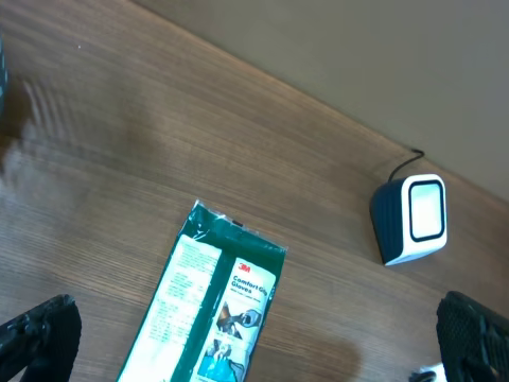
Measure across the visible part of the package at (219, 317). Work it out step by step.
True size ≈ 12.9 cm
Endpoints: (156, 290), (259, 334)
Size in pixels = √((259 − 156)² + (334 − 290)²) = 112 px
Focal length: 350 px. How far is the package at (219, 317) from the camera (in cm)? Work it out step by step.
Distance from the camera = focal length × true size / size in pixels = 350 × 12.9 / 112 = 40.3 cm
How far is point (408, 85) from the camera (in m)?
0.50
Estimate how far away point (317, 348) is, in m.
0.43
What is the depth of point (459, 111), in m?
0.52
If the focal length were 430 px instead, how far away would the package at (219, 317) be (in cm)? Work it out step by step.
Distance from the camera = focal length × true size / size in pixels = 430 × 12.9 / 112 = 49.5 cm
